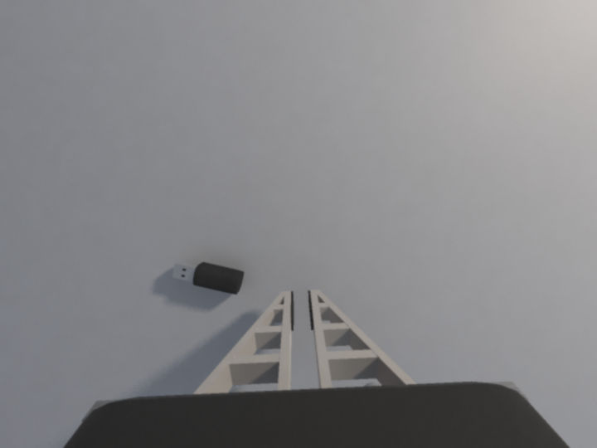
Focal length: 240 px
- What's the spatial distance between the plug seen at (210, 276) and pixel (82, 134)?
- It comes to 104 millimeters.
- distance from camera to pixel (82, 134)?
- It's about 131 millimeters away.
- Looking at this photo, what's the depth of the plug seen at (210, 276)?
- Depth: 126 millimeters.
